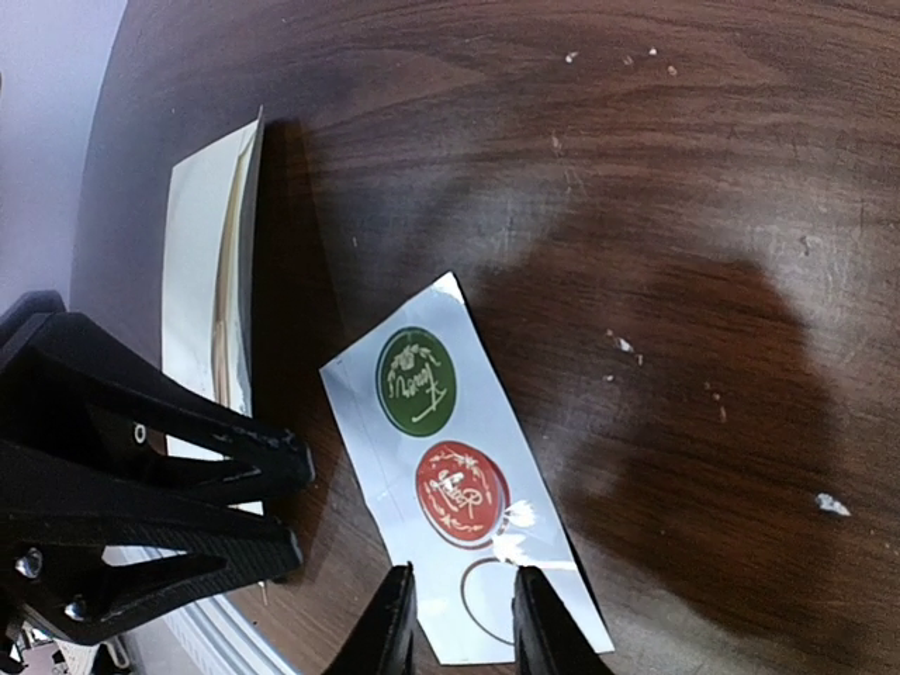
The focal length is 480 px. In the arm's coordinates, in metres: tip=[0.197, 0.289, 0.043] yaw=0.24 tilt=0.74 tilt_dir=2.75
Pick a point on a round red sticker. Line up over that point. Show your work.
Round red sticker: at (460, 485)
Going straight down, the gripper lands at: (537, 538)
Offset right in the image ~ -0.025 m
Offset up in the image ~ 0.011 m
Image right, in the arm's axes = (cos(yaw), sin(yaw)) = (cos(0.24), sin(0.24)) = (0.971, 0.238)
Image up, in the arm's axes = (-sin(yaw), cos(yaw)) = (-0.238, 0.971)
Move = offset right * image right + offset up * image up = -0.025 * (0.971, 0.238) + 0.011 * (-0.238, 0.971) = (-0.027, 0.005) m
New position = tip + move = (0.197, 0.289) + (-0.027, 0.005) = (0.170, 0.294) m
Distance to move = sqrt((-0.027)**2 + 0.005**2) = 0.027 m
Lined up to begin with (within 0.02 m)? 0.027 >= 0.02, so no
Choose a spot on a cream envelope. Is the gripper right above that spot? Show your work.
Cream envelope: at (207, 259)
Going straight down, the gripper lands at: (537, 538)
Offset right in the image ~ -0.175 m
Offset up in the image ~ 0.095 m
Image right, in the arm's axes = (cos(yaw), sin(yaw)) = (cos(0.24), sin(0.24)) = (0.971, 0.238)
Image up, in the arm's axes = (-sin(yaw), cos(yaw)) = (-0.238, 0.971)
Move = offset right * image right + offset up * image up = -0.175 * (0.971, 0.238) + 0.095 * (-0.238, 0.971) = (-0.193, 0.051) m
New position = tip + move = (0.197, 0.289) + (-0.193, 0.051) = (0.004, 0.340) m
Distance to move = sqrt((-0.193)**2 + 0.051**2) = 0.200 m
Lined up (within 0.02 m)? 0.200 >= 0.02, so no
